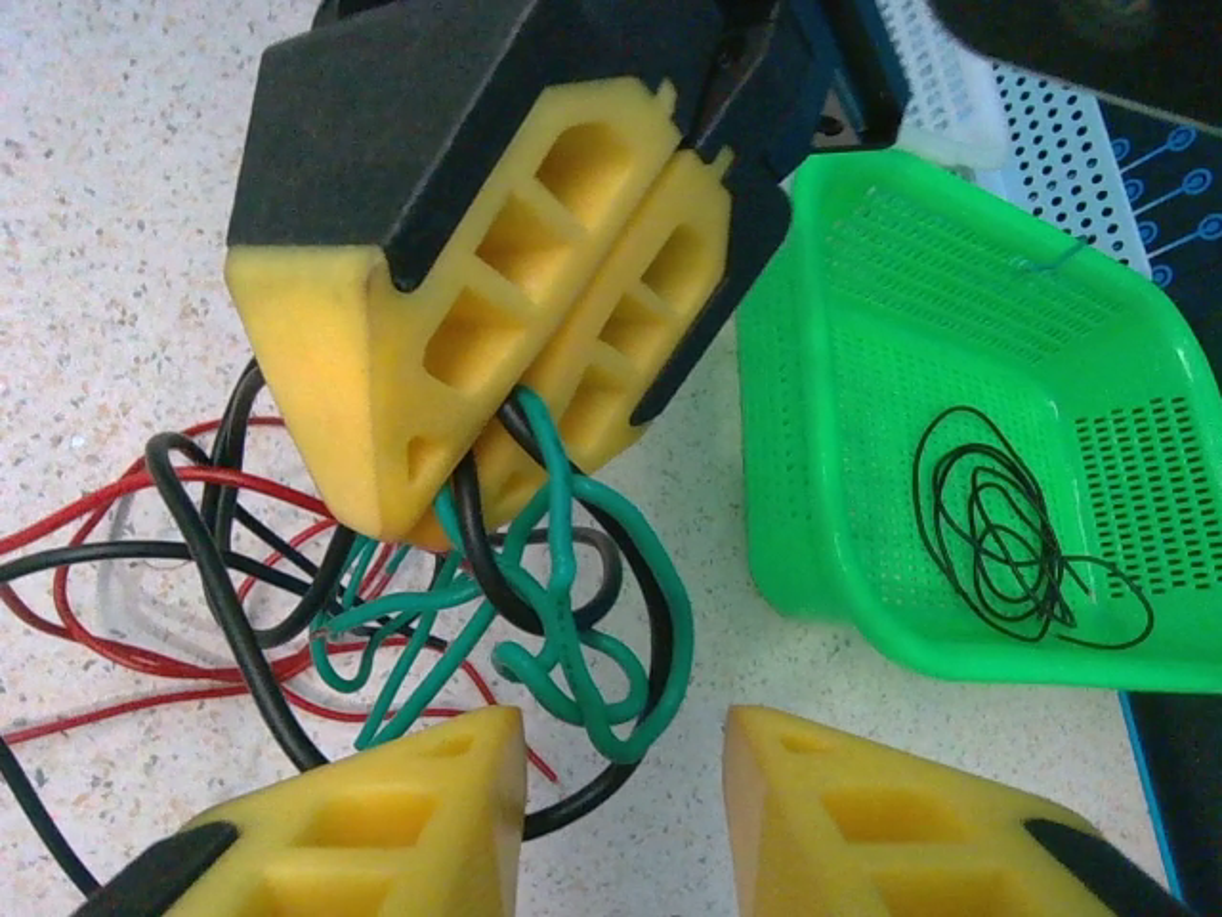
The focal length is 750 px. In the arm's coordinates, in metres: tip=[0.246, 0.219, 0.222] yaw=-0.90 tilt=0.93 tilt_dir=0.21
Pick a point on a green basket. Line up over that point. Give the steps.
Green basket: at (913, 297)
Spot straight below the gripper: (318, 737)
Gap right in the picture ≈ 0.319 m
Gap up in the picture ≈ 0.262 m
Picture right, in the arm's axes = (cos(yaw), sin(yaw)) = (cos(-0.90), sin(-0.90)) = (0.622, -0.783)
Picture up, in the arm's axes = (-sin(yaw), cos(yaw)) = (0.783, 0.622)
Move = gap right × picture right + gap up × picture up = 0.319 × (0.622, -0.783) + 0.262 × (0.783, 0.622) = (0.404, -0.087) m
Goal = tip + move = (0.246, 0.219) + (0.404, -0.087) = (0.650, 0.132) m
Length of the move = √(0.404² + (-0.087)²) = 0.413 m
Lined up before moving (within 0.02 m)? 0.413 ≥ 0.02, so no
